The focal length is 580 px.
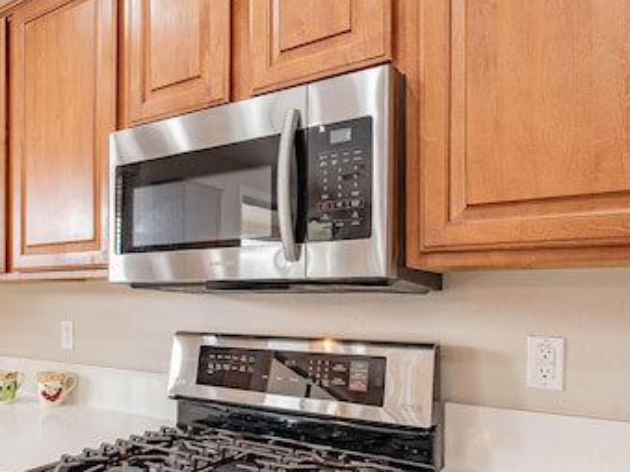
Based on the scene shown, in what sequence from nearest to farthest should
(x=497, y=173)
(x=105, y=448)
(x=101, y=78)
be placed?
(x=497, y=173), (x=105, y=448), (x=101, y=78)

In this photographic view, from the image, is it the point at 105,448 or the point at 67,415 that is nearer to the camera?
the point at 105,448

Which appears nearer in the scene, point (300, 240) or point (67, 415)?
point (300, 240)

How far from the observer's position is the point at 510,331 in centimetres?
141

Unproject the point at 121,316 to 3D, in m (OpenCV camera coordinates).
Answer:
(-0.69, 0.28, 1.96)

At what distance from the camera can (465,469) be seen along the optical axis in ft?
4.54

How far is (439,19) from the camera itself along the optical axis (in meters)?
1.21

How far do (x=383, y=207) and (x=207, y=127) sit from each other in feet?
1.60

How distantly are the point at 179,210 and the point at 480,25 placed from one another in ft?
2.44

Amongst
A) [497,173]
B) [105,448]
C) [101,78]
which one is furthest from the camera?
[101,78]

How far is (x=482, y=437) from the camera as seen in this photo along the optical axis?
138 cm

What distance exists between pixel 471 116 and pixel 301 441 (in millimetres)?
862

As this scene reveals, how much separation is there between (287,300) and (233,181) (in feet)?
1.54

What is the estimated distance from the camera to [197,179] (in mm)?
1395

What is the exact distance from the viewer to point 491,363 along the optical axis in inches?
55.7

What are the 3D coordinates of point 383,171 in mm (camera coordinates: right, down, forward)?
(124, -119, 1177)

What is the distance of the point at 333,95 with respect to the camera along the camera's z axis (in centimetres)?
124

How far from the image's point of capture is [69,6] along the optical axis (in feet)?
5.65

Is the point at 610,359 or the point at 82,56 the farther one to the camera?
the point at 82,56

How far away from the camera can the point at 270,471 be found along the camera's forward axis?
1230mm

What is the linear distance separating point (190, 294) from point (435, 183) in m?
0.93

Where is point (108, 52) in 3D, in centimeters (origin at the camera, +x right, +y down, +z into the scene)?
(-59, -52, 162)

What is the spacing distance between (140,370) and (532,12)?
4.86 ft
